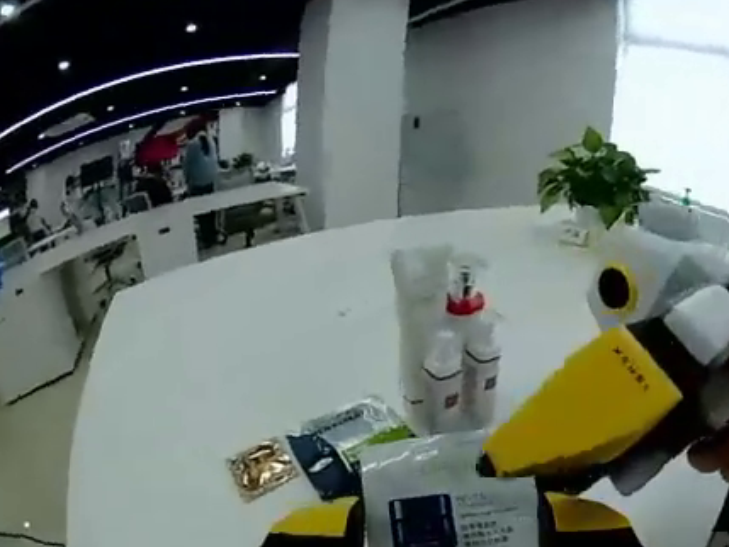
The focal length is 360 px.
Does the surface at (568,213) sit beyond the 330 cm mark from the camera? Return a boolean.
false
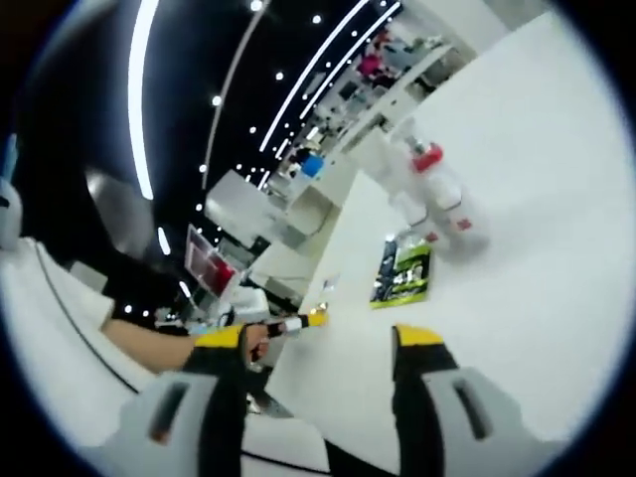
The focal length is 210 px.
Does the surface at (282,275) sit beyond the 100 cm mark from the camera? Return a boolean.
true
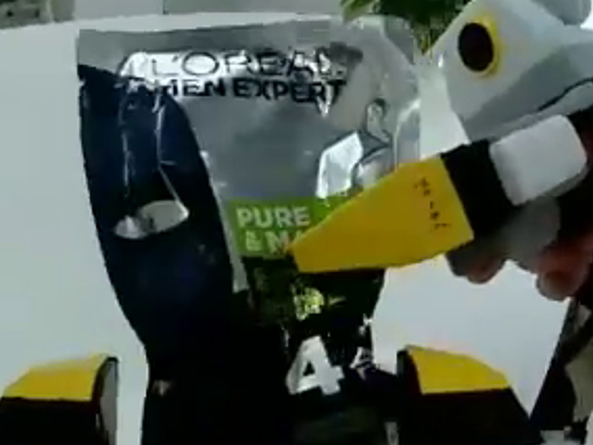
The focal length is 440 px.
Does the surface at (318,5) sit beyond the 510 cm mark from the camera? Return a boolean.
false
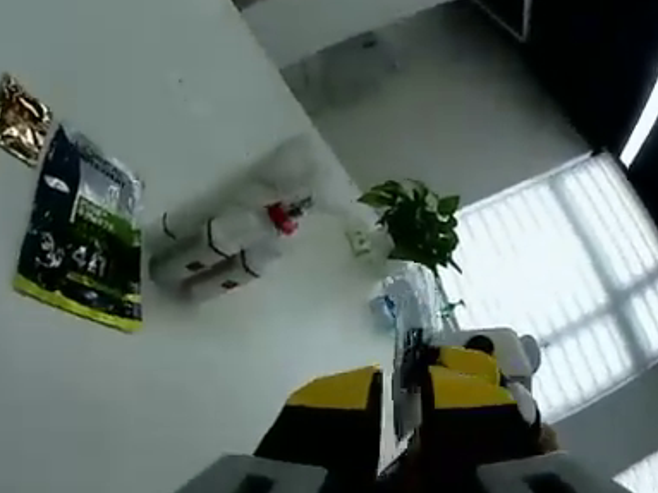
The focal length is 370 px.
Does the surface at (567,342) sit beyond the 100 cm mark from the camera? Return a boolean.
true
